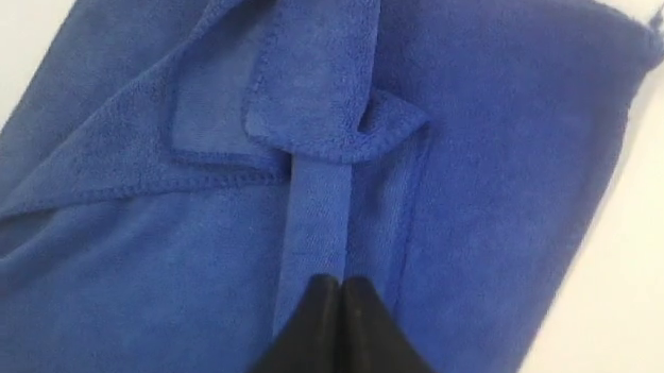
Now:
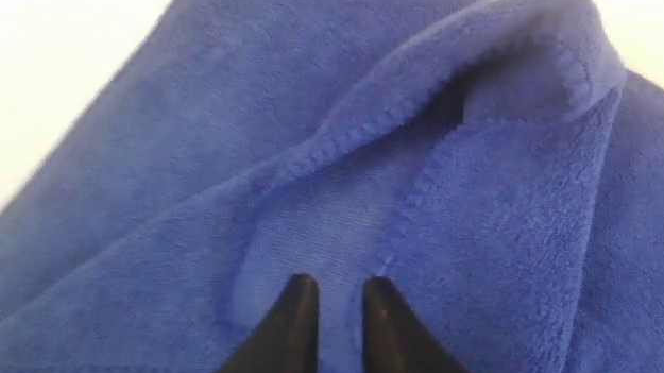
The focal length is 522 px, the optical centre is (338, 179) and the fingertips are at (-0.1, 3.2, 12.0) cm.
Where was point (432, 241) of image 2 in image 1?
[283, 62]
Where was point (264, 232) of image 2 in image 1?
[186, 89]
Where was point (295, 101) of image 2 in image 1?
[195, 4]
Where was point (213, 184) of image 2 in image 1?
[147, 67]
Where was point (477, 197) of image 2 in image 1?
[305, 27]
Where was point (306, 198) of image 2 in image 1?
[210, 62]
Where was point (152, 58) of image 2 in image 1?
out of view
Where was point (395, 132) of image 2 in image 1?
out of view
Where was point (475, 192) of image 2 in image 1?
[303, 25]
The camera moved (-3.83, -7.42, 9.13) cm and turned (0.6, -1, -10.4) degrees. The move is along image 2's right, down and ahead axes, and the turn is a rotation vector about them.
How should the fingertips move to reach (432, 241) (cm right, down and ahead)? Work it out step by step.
Same point in image 1: (283, 62)
Lens distortion: small
With the camera's turn undone = (283, 62) rotated by (-0.6, 1, 10.4) degrees = (314, 61)
Parallax in y = 61 - 241 = -180 px
Pixels from centre = 61 - 179 = -118 px
Depth = (focal length × move down - pixels from centre × move ahead) / parallax = (522 × (-7.42) - (-118) × 9.13) / (-180) = (-3873.24 - (-1077.34)) / (-180) = -2795.9 / (-180) = 15.5 cm
Right of the camera = (x - centre x) × depth / focal length = (432 - 338) × 15.5 / 522 = 2.8 cm
Down from the camera = (y - centre y) × depth / focal length = (241 - 179) × 15.5 / 522 = 1.8 cm
Offset = (right, down, depth) - fingertips = (2.8, 1.8, 15.5) - (-0.1, 3.2, 12.0) = (2.9, -1.4, 3.5) cm
Between the fingers? no
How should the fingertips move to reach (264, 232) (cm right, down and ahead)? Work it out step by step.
Same point in image 1: (186, 89)
Lens distortion: small
With the camera's turn undone = (186, 89) rotated by (-0.6, 1, 10.4) degrees = (214, 70)
Parallax in y = 70 - 232 = -162 px
Pixels from centre = 70 - 179 = -109 px
Depth = (focal length × move down - pixels from centre × move ahead) / parallax = (522 × (-7.42) - (-109) × 9.13) / (-162) = (-3873.24 - (-995.17)) / (-162) = -2878.07 / (-162) = 17.8 cm
Right of the camera = (x - centre x) × depth / focal length = (264 - 338) × 17.8 / 522 = -2.5 cm
Down from the camera = (y - centre y) × depth / focal length = (232 - 179) × 17.8 / 522 = 1.8 cm
Offset = (right, down, depth) - fingertips = (-2.5, 1.8, 17.8) - (-0.1, 3.2, 12.0) = (-2.4, -1.4, 5.8) cm
Between the fingers? no
